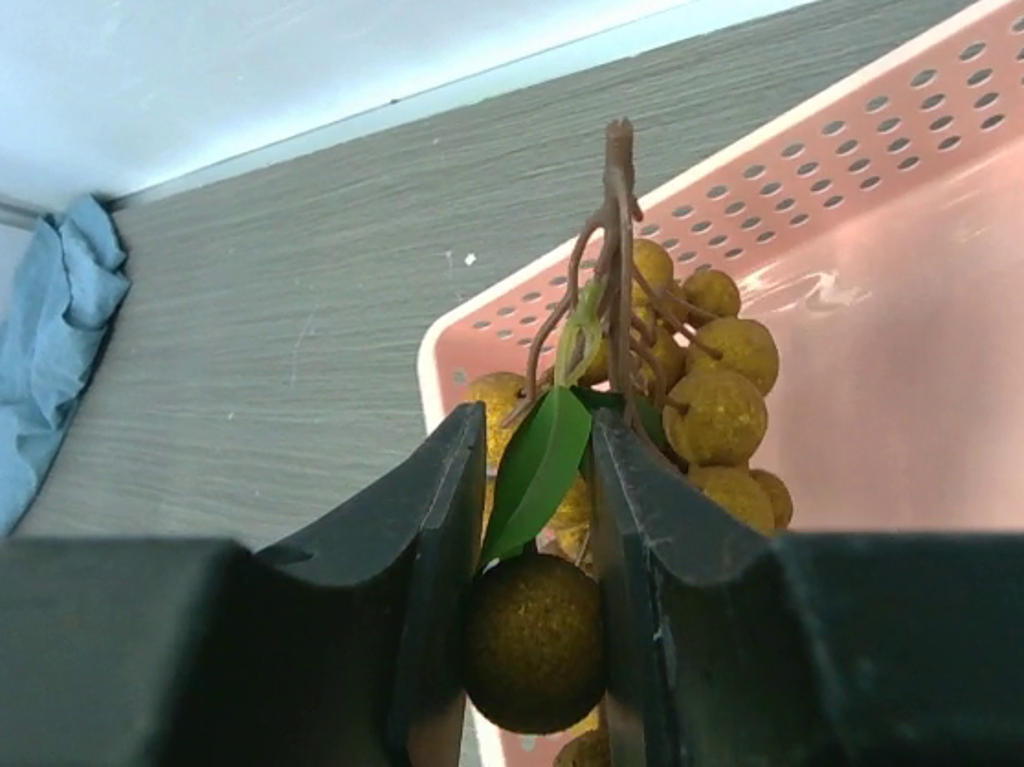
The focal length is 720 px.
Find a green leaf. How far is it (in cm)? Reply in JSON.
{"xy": [542, 459], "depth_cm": 12.6}
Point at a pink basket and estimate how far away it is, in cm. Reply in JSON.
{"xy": [929, 230], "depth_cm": 28.3}
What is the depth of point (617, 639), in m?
0.088
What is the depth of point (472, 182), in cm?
44.8
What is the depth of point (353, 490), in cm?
45.6
